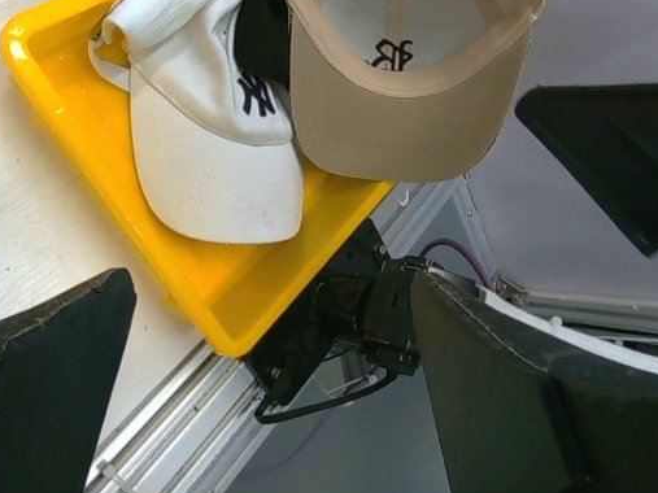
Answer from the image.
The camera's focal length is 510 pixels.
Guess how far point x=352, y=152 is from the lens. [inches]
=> 17.3in from the camera.
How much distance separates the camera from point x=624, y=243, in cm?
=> The camera is 61.2cm from point x=624, y=243.
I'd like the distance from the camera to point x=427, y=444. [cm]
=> The depth is 64.1cm.
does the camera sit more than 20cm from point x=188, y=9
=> Yes.
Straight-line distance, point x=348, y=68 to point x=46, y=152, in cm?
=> Roughly 23.3cm in a straight line.
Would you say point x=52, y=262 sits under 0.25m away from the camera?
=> No.
